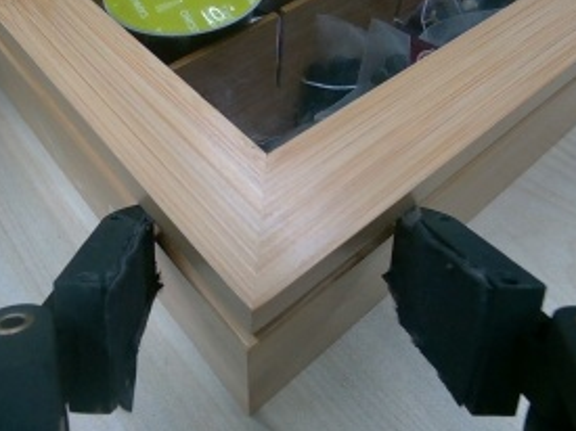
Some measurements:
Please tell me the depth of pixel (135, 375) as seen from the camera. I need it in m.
Around 0.078 m
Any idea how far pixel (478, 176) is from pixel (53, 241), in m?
Around 0.159 m
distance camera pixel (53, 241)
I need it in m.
Around 0.180 m
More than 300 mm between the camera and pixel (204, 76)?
No
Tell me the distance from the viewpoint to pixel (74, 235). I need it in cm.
Around 18.3 cm
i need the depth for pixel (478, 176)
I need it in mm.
Around 130 mm
